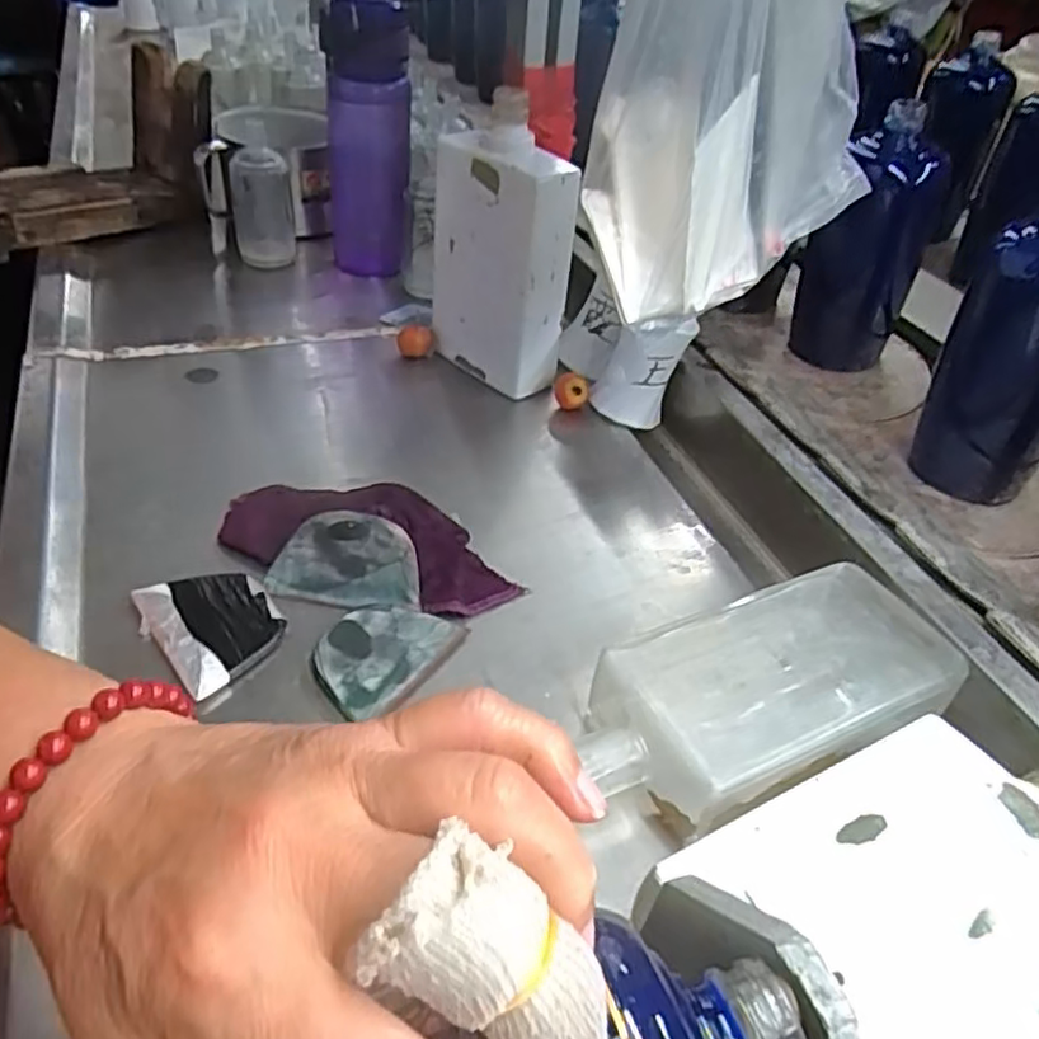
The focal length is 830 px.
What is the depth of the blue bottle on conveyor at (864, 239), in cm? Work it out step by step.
Endpoints: (923, 104), (812, 366)
True size ~ 21.3 cm
Size in the image = sqrt((923 - 812)**2 + (366 - 104)**2) = 285 px
Distance from the camera = focal length * true size / size in the image = 830 * 21.3 / 285 = 62.0 cm
